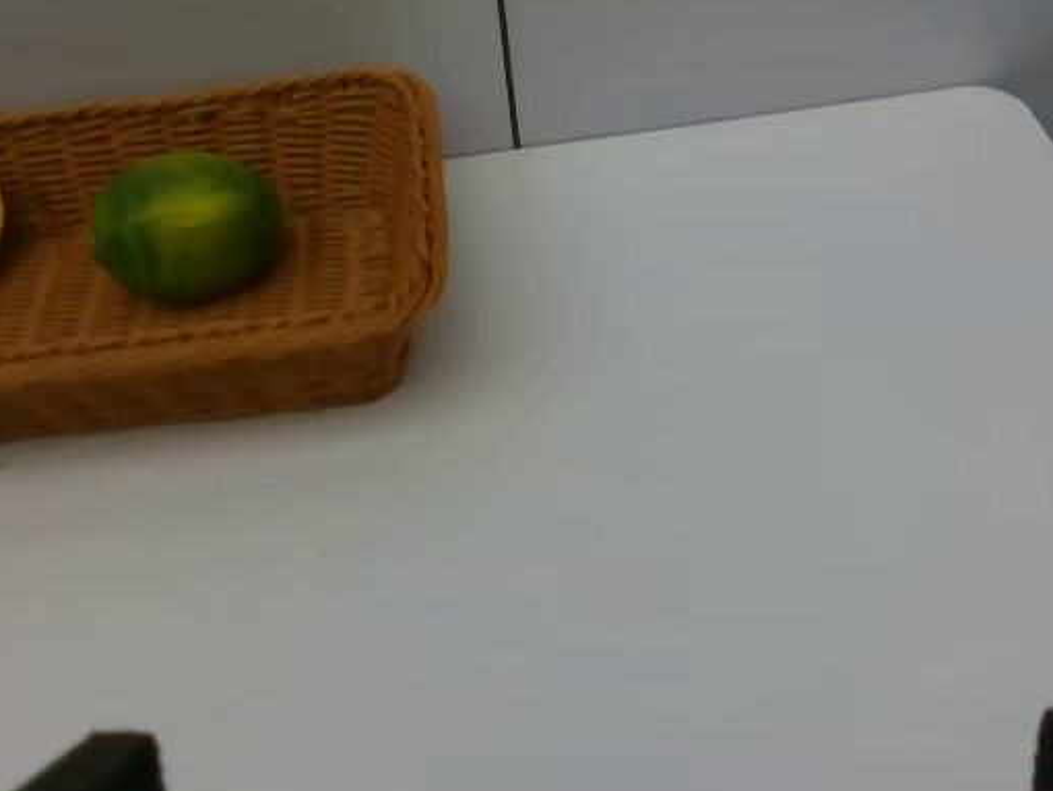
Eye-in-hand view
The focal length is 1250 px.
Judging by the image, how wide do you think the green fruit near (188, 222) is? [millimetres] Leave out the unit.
81
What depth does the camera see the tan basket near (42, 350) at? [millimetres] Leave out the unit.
496
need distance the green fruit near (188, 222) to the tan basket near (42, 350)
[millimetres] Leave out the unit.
89
